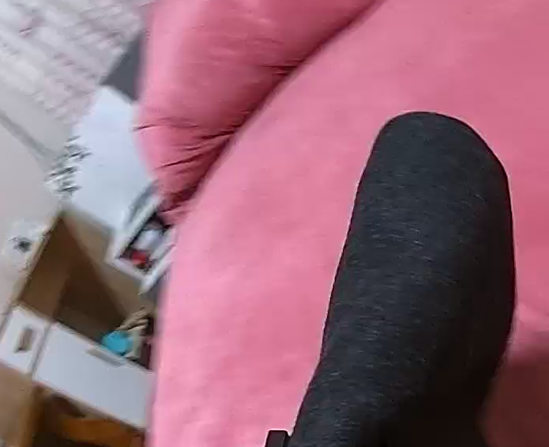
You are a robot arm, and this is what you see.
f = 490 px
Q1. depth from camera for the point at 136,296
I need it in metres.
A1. 2.41

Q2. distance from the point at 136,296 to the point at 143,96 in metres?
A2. 1.39

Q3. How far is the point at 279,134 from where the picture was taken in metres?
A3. 1.00

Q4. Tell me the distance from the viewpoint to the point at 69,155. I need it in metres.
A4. 1.99

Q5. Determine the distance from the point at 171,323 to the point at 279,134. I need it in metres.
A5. 0.44

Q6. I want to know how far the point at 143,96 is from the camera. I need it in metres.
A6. 1.26

